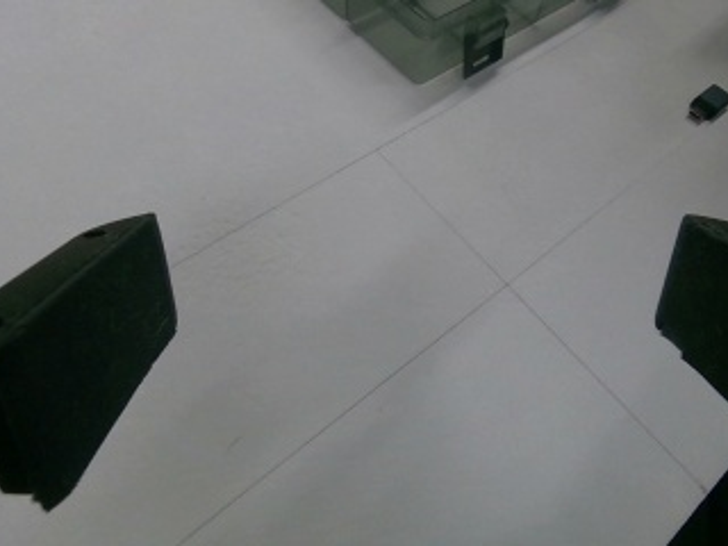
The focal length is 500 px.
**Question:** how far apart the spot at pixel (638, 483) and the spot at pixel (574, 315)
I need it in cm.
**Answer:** 7

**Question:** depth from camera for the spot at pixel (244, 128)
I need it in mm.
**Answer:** 248

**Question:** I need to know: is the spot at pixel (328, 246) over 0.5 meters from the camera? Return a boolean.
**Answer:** false

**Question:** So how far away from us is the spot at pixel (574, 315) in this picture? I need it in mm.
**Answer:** 210

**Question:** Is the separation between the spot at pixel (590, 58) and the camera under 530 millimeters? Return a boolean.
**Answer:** true

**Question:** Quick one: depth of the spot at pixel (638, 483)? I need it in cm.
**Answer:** 18

